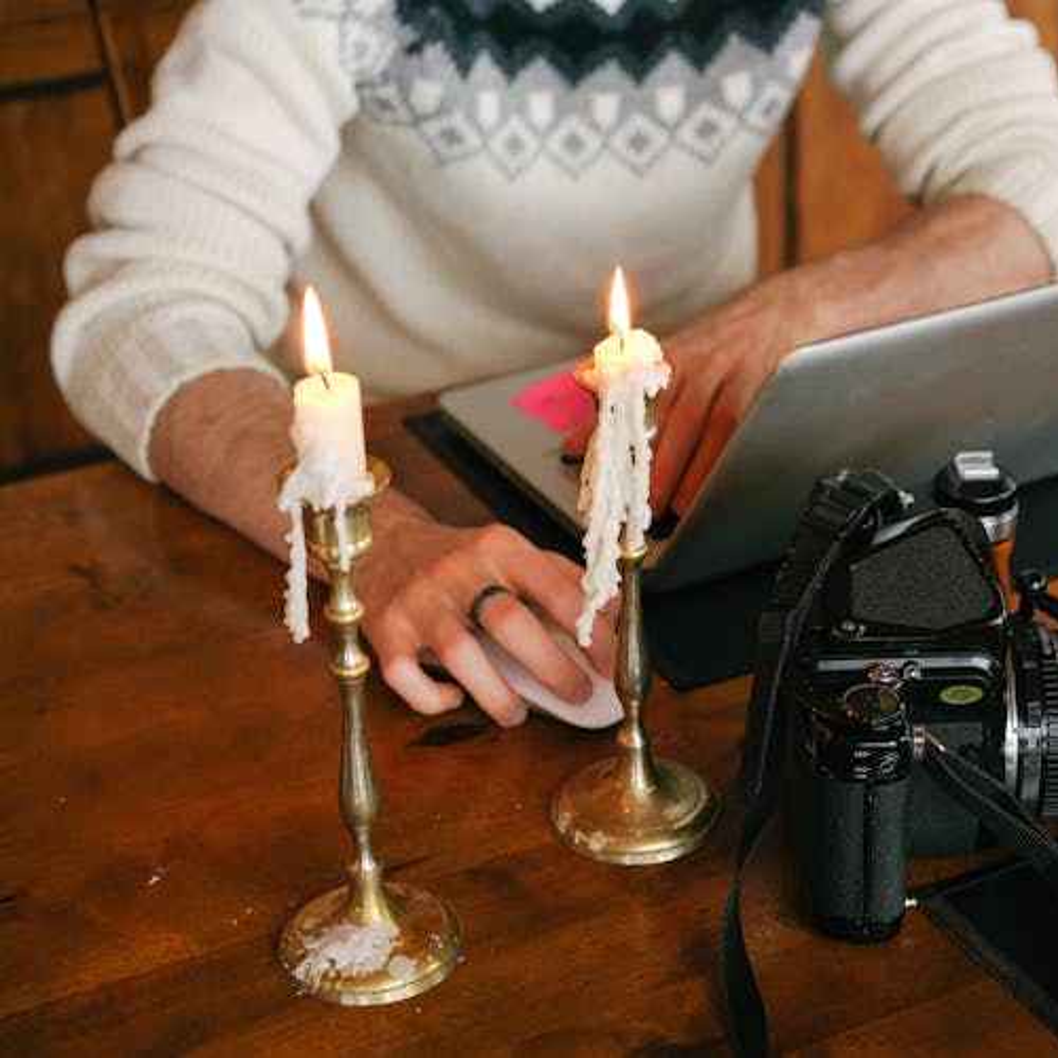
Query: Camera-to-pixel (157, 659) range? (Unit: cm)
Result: 119.8
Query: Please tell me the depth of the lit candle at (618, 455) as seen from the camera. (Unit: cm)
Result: 98.6
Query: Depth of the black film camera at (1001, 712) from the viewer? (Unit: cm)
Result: 105.0
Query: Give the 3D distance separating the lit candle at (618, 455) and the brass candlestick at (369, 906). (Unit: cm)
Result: 18.8
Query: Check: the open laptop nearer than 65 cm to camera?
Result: No
